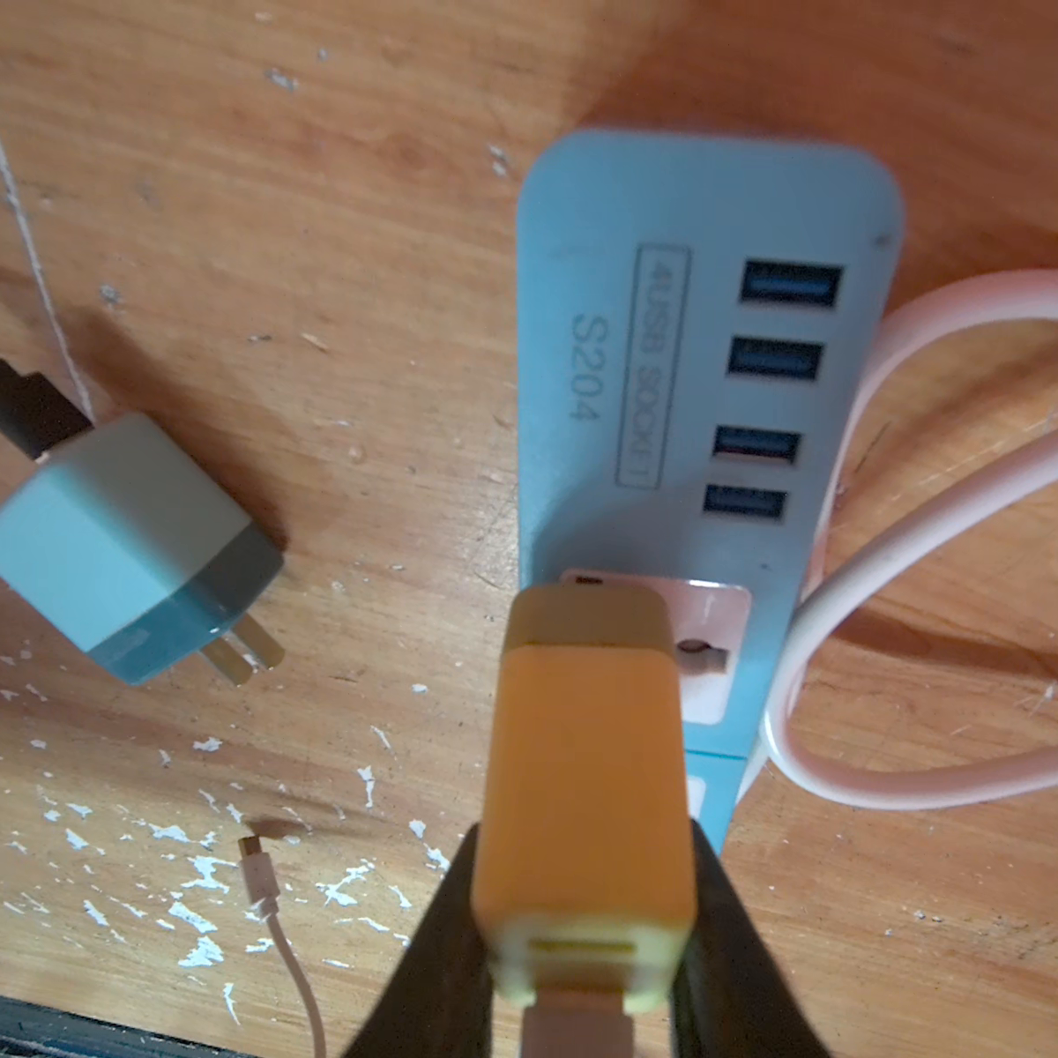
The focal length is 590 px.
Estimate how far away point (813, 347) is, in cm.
8.3
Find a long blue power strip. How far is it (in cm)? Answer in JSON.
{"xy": [705, 255], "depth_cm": 7.7}
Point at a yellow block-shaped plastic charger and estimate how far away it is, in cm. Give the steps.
Location: (582, 861)
Opposite edges: (486, 790), (685, 803)
Size in pixels = sqrt((685 - 486)^2 + (803 - 790)^2) = 199 px
Real size: about 2.5 cm
Depth = focal length * real size / size in pixels = 590 * 2.5 / 199 = 7.4 cm
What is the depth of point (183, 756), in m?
0.200
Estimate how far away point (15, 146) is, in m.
0.109
